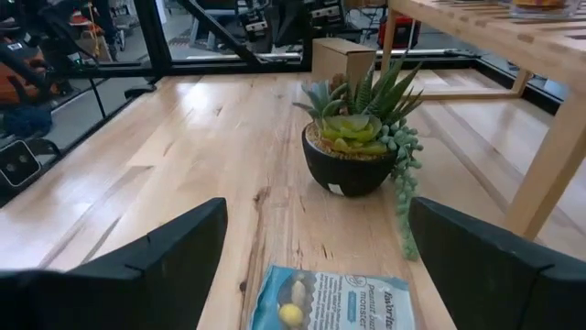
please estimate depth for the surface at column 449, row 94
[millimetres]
529
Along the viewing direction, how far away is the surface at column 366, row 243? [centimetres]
26.8
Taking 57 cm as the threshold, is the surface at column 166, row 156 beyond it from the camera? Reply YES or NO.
NO
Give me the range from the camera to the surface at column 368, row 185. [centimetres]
30.2
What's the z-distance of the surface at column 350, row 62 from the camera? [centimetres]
42.3
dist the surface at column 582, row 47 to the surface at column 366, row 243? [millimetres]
194
